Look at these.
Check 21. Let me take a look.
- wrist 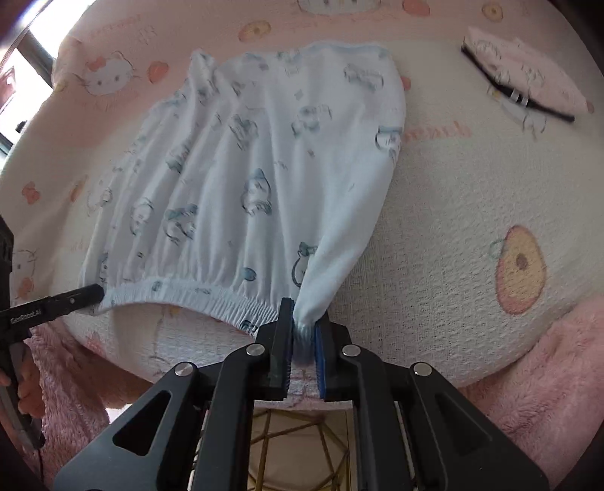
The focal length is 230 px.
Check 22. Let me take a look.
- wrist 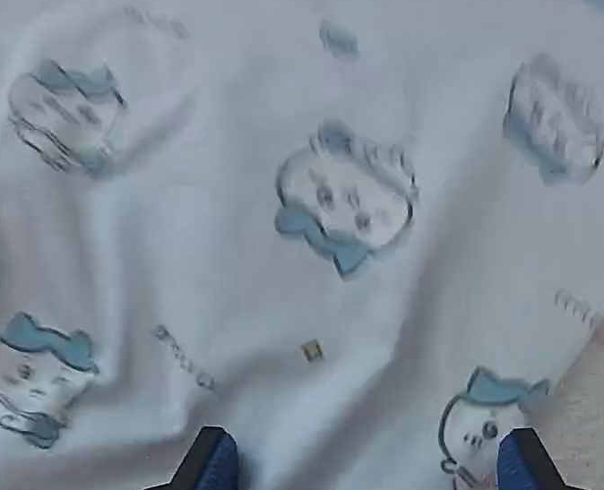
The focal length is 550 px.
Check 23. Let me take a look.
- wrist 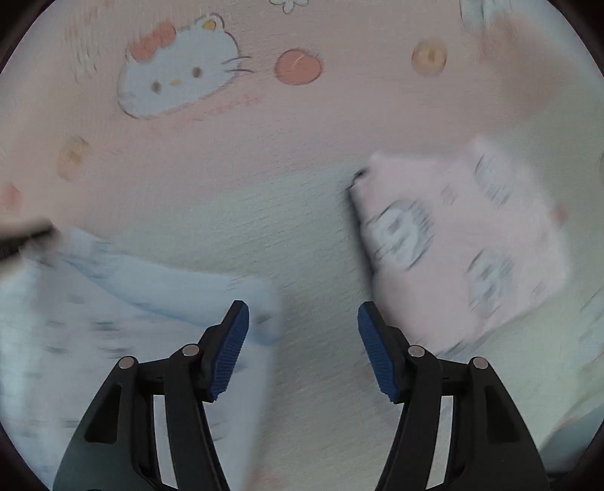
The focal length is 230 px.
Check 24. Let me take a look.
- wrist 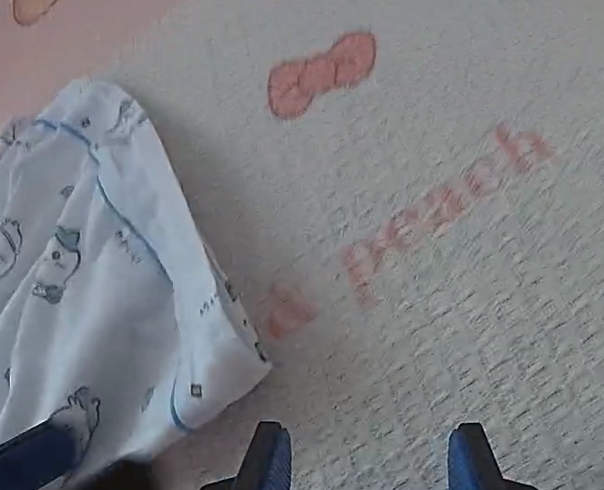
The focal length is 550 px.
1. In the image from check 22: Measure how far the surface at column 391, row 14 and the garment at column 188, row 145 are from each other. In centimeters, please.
approx. 7.8 centimeters
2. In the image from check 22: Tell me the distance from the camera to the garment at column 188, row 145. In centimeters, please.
approx. 14.7 centimeters
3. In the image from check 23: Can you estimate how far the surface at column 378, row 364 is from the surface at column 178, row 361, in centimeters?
approx. 7.9 centimeters
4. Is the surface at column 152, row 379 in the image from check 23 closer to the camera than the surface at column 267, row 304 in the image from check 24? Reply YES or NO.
YES
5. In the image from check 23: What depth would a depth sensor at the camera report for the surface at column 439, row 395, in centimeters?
approx. 5.2 centimeters
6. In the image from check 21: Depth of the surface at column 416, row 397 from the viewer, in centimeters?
approx. 6.5 centimeters
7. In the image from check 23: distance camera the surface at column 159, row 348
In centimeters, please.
approx. 14.1 centimeters
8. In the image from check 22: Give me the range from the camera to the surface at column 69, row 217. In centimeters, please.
approx. 14.0 centimeters
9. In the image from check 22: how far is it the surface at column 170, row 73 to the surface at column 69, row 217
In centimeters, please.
approx. 5.1 centimeters
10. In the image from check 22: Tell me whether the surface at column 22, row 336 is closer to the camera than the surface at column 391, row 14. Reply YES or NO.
YES
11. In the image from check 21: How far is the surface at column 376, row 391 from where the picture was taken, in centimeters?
approx. 6.4 centimeters
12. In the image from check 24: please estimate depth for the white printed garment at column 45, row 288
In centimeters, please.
approx. 23.8 centimeters
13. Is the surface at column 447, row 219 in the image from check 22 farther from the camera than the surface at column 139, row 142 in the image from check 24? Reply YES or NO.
NO
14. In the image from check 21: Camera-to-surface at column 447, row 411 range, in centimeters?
approx. 5.7 centimeters
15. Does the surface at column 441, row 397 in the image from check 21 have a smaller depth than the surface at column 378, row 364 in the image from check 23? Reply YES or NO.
YES
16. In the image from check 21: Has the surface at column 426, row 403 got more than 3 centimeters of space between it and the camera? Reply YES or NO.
YES
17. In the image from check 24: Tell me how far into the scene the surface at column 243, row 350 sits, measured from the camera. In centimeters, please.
approx. 17.7 centimeters
